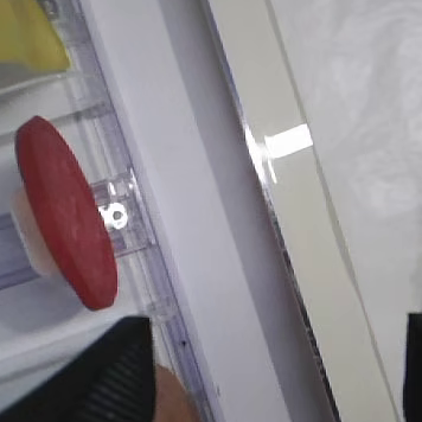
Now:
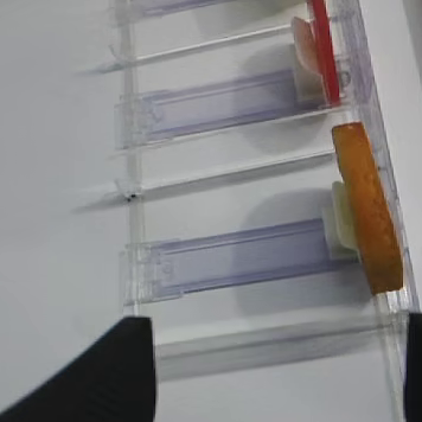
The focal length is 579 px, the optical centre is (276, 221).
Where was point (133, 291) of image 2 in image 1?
out of view
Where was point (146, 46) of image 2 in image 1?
out of view
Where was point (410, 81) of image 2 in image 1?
[208, 206]
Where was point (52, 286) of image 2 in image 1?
out of view
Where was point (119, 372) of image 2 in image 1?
on the gripper
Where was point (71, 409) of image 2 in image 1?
on the gripper
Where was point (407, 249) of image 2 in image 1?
out of view
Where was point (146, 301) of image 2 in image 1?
out of view
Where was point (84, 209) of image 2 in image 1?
out of view
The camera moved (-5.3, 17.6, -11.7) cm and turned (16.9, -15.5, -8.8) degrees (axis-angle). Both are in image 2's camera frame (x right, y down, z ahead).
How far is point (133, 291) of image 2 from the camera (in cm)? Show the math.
Match in image 1: out of view, so can't triangulate
Depth: about 38.8 cm
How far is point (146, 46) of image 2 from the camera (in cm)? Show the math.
Match in image 1: out of view, so can't triangulate
Depth: about 44.9 cm
